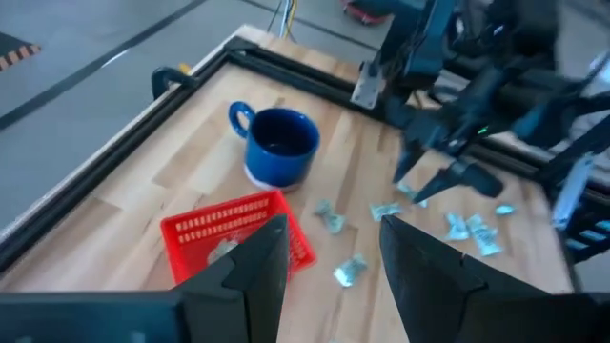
Suppose you drive the end effector forward by 0.7 m. Would you still come up short of the blue mug? Write 1 for yes and 0 for no.
0
How far is the red basket near <227, 220> laterally from where the fingertips are? Tell me briefly.
0.12 m left, more or less.
In this wrist-cam shot, is the blue mug on the left or the right side of the fingers? Tell me briefly.
The answer is left.
Along the approach direction, how far must the gripper still advance to reach the red basket near <227, 220>? Tell me briefly.
0.26 m or so.
